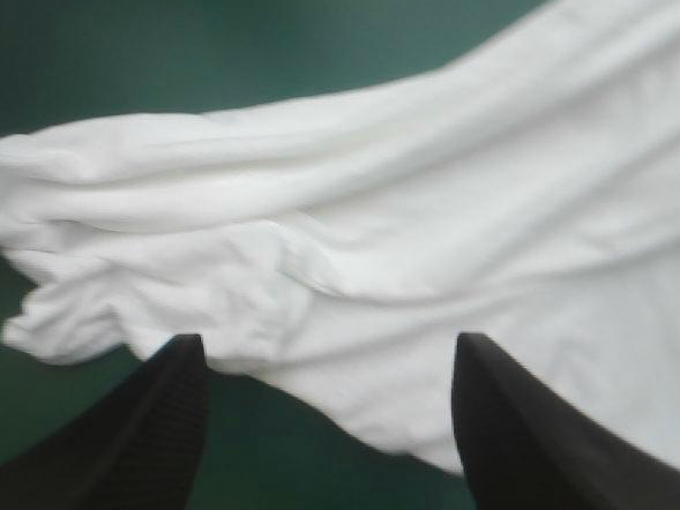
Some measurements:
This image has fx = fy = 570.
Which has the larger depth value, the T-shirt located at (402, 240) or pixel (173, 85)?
Pixel (173, 85)
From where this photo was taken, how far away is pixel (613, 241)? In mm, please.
295 mm
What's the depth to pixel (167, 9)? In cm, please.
36.6 cm
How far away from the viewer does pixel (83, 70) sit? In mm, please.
364 mm
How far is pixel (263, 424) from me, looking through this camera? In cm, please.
30.1 cm
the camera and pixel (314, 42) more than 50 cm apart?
No
